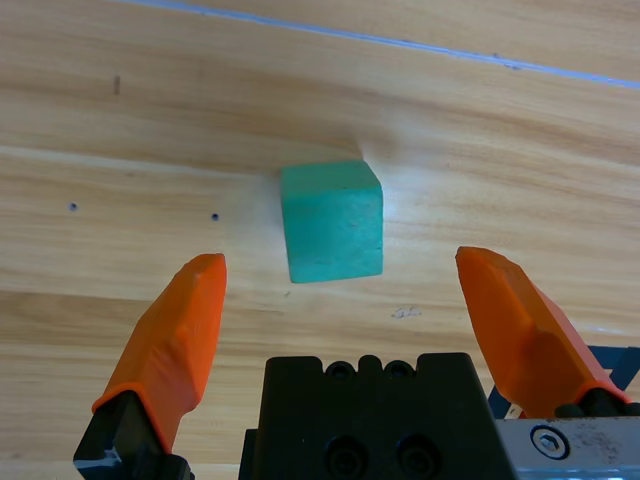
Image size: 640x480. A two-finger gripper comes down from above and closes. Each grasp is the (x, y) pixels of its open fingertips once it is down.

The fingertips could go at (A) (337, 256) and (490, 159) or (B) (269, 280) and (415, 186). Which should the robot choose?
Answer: B

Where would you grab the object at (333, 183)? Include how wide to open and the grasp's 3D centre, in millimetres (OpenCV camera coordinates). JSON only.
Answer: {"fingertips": [[261, 214], [391, 205]], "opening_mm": 62, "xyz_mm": [4, -16, 187]}

